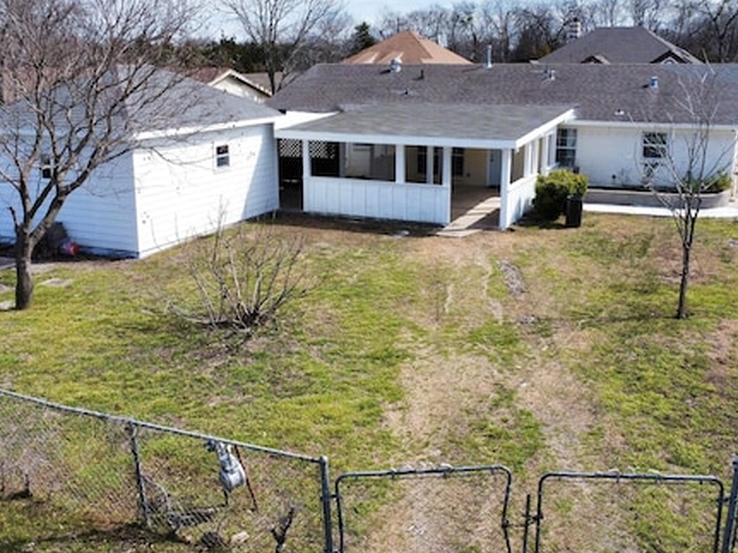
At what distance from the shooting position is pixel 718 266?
1590cm

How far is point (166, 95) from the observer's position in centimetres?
1718

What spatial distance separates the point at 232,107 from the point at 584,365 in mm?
12300

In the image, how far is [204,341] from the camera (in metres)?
11.8

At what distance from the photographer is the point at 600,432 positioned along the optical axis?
877 centimetres

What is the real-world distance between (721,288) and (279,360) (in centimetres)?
859

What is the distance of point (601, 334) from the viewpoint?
1205 cm

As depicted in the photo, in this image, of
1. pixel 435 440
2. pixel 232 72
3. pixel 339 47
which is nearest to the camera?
pixel 435 440

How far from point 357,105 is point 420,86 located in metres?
2.93

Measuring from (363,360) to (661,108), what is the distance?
16.7 meters

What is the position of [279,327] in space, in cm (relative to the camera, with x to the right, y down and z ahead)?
(-143, 82, 1237)

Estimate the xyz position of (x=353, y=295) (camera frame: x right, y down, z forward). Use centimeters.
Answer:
(-28, 34, 1417)

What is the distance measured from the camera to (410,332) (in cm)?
1223

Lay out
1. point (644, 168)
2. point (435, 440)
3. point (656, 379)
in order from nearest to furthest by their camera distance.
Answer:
1. point (435, 440)
2. point (656, 379)
3. point (644, 168)

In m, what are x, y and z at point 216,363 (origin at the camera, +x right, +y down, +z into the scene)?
(-2.15, 1.23, 10.93)

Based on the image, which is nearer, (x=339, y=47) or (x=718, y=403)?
(x=718, y=403)

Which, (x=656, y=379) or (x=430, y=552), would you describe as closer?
(x=430, y=552)

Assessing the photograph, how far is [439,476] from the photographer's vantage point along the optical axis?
25.9 feet

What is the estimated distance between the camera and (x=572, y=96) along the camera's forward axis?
1002 inches

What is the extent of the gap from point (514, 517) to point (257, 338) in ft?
19.2

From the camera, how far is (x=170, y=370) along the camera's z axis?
10.7 metres

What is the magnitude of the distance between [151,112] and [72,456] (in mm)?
9894

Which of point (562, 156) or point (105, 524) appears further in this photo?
point (562, 156)
